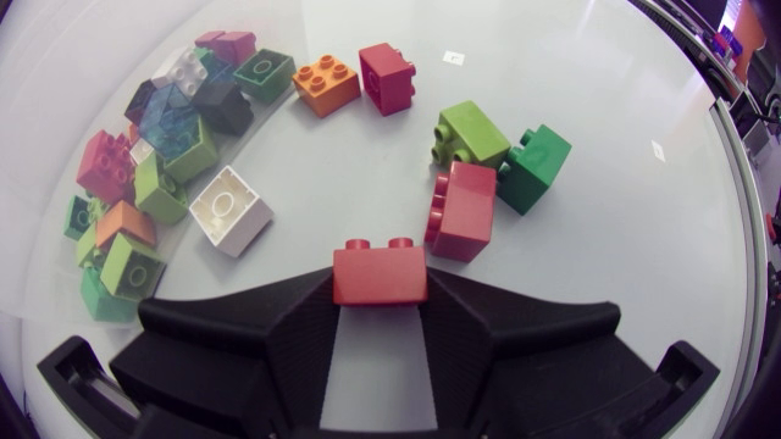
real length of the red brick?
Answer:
about 3.2 cm
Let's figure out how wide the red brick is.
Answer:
about 1.9 cm
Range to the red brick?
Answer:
about 9.0 cm
